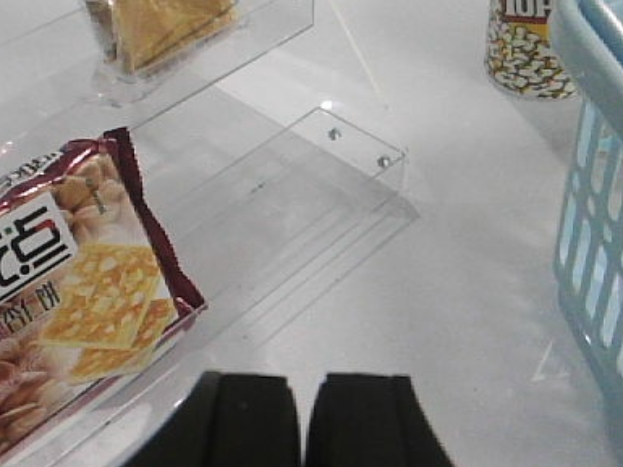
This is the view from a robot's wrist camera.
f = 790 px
- Estimate the distance that separates the surface at (241, 235) and the surface at (568, 50). Reply in plain English.
- The surface at (241, 235) and the surface at (568, 50) are 24.6 centimeters apart.
- For this image, is the camera closer to the surface at (322, 144) or not, when compared with the surface at (303, 378)? Return a boolean.
- false
- distance from camera to the white table located at (468, 301)? Reply in plain English.
- The white table located at (468, 301) lies at roughly 47.2 centimeters from the camera.
- Tell me if the maroon cracker packet located at (33, 301) is nearer to the camera than 20 centimeters. Return a boolean.
- false
